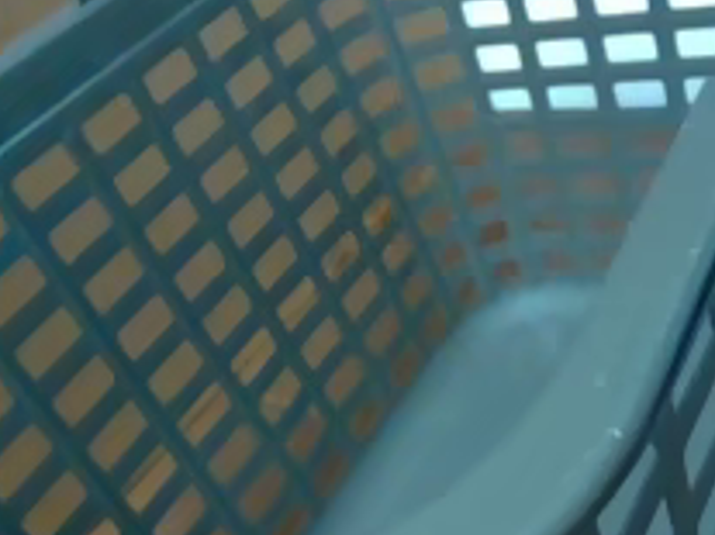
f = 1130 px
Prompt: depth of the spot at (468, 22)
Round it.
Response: Around 21 inches.

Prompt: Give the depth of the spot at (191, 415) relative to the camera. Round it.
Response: Around 18 inches.

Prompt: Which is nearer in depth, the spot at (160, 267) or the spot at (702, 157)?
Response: The spot at (702, 157).

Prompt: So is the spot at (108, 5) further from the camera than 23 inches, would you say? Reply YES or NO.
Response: NO.

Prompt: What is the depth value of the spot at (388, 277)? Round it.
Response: Around 22 inches.

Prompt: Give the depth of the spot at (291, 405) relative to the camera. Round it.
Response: Around 20 inches.

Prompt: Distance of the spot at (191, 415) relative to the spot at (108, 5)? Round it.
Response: Around 6 inches.

